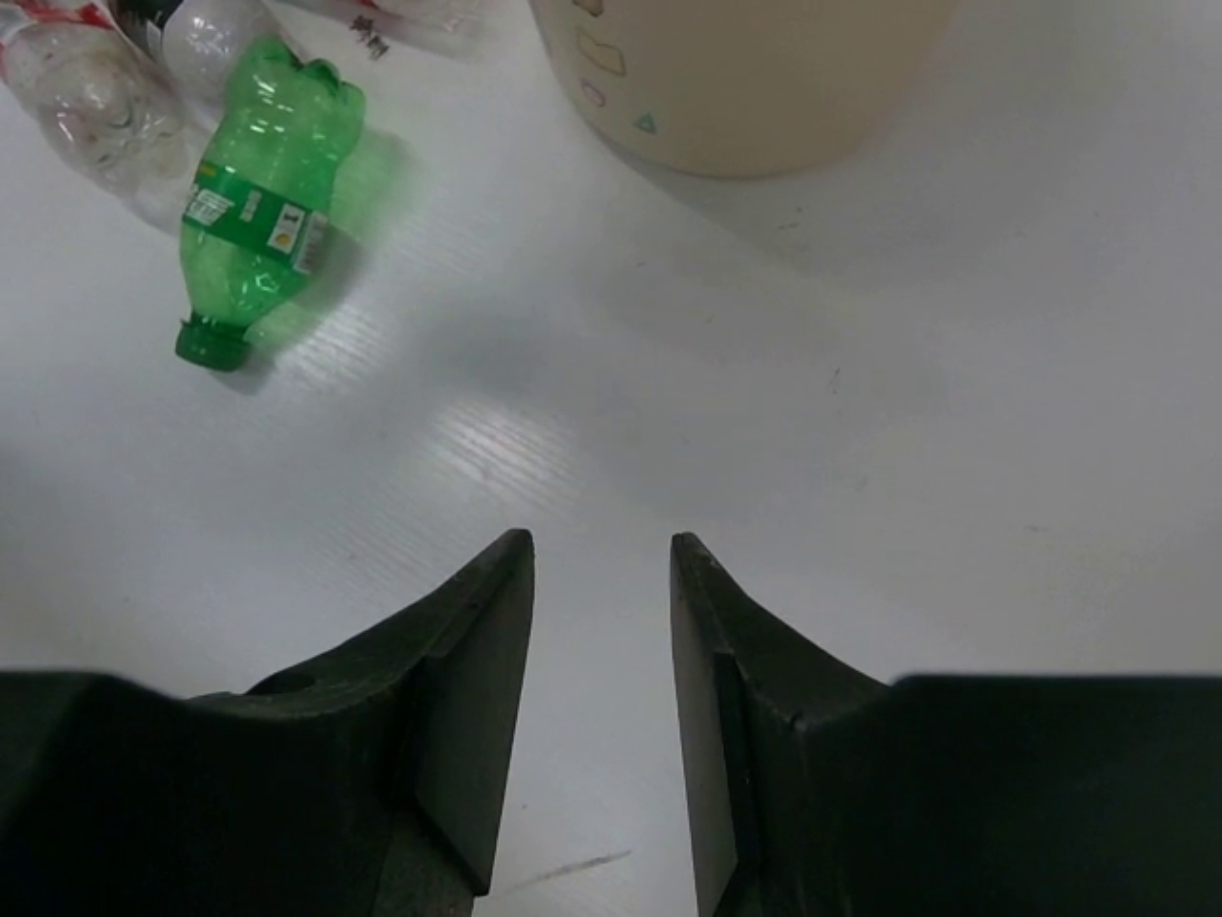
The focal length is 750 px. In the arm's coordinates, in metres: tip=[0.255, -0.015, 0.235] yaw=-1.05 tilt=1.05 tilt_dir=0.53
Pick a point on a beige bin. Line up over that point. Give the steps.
Beige bin: pixel (711, 86)
Going straight down, the gripper lands at: (621, 572)
Gap right in the picture ≈ 0.039 m
Gap up in the picture ≈ 0.211 m
Picture right, in the arm's axes = (cos(yaw), sin(yaw)) = (cos(-1.05), sin(-1.05)) = (0.498, -0.867)
Picture up, in the arm's axes = (-sin(yaw), cos(yaw)) = (0.867, 0.498)
Move = gap right · picture right + gap up · picture up = 0.039 · (0.498, -0.867) + 0.211 · (0.867, 0.498) = (0.202, 0.071) m
Target = tip + move = (0.255, -0.015) + (0.202, 0.071) = (0.457, 0.056) m
Length of the move = √(0.202² + 0.071²) = 0.214 m
Lined up already (within 0.02 m)? 0.214 ≥ 0.02, so no
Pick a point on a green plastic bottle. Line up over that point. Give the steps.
Green plastic bottle: pixel (294, 119)
Going straight down, the gripper lands at: (621, 572)
Gap right in the picture ≈ -0.156 m
Gap up in the picture ≈ 0.210 m
Picture right, in the arm's axes = (cos(yaw), sin(yaw)) = (cos(-1.05), sin(-1.05)) = (0.498, -0.867)
Picture up, in the arm's axes = (-sin(yaw), cos(yaw)) = (0.867, 0.498)
Move = gap right · picture right + gap up · picture up = -0.156 · (0.498, -0.867) + 0.210 · (0.867, 0.498) = (0.104, 0.240) m
Target = tip + move = (0.255, -0.015) + (0.104, 0.240) = (0.359, 0.225) m
Length of the move = √(0.104² + 0.240²) = 0.262 m
Lined up already (within 0.02 m)? 0.262 ≥ 0.02, so no
